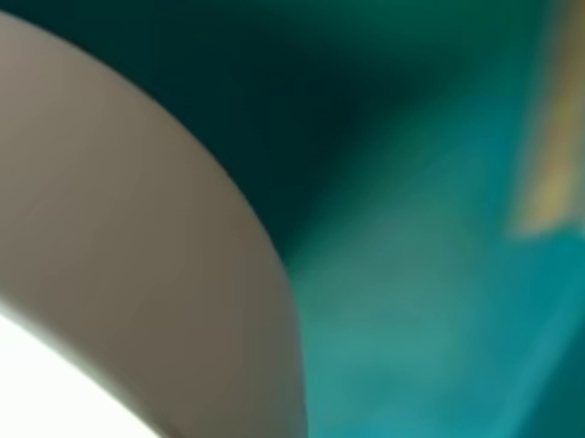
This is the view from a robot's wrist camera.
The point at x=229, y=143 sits 6 inches from the camera.
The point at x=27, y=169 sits 3 inches from the camera.
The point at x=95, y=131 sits 4 inches from the camera.
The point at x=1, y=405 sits 6 inches from the camera.
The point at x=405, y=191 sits 6 inches from the camera.
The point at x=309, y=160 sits 6 inches from the camera.
